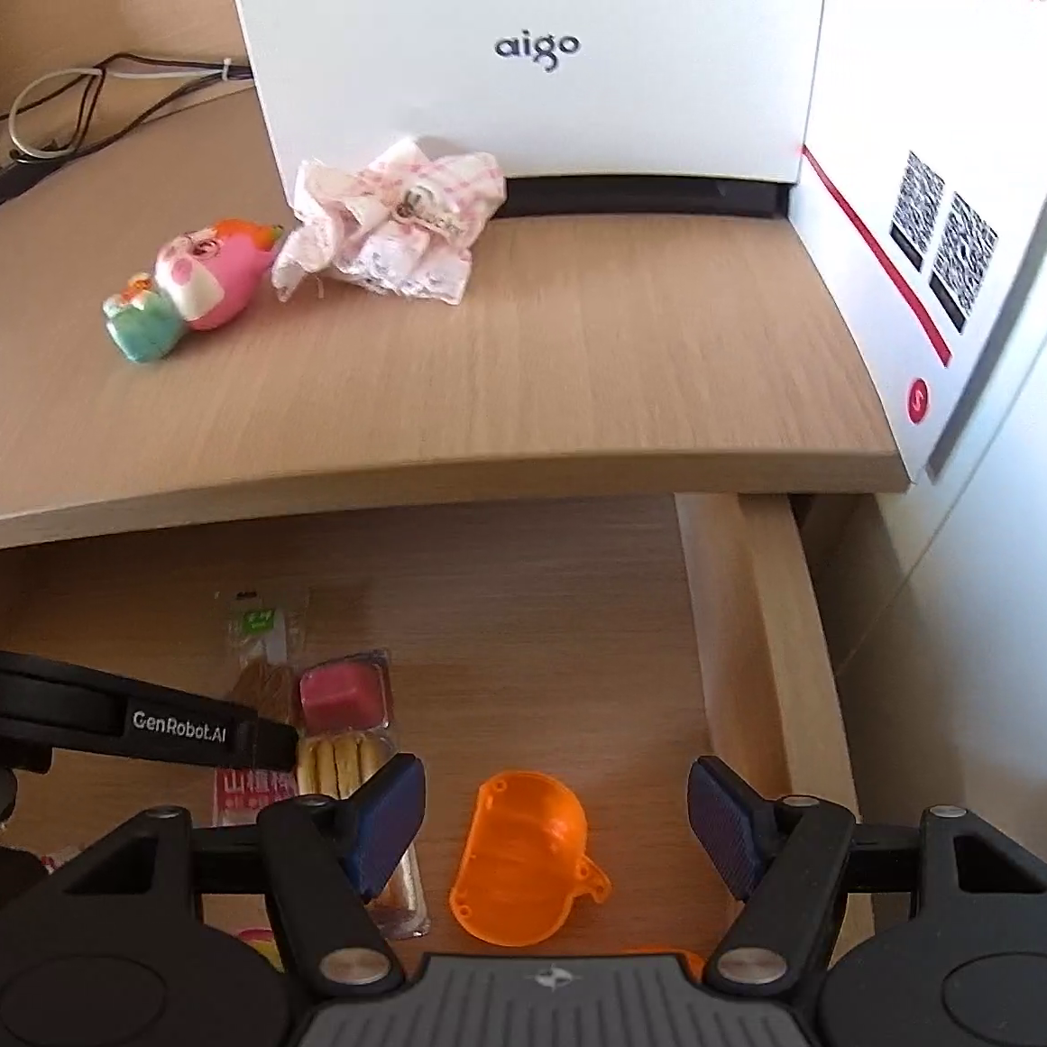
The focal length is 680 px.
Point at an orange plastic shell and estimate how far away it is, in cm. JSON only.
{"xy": [524, 866], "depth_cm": 21.4}
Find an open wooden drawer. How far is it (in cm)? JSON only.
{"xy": [780, 667], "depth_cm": 16.9}
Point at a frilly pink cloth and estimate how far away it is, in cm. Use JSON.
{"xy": [392, 225], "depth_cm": 19.4}
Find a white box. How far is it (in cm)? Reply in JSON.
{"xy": [529, 81], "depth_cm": 18.7}
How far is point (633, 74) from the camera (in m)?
0.184
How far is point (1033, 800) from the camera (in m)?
0.121
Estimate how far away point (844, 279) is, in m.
0.192
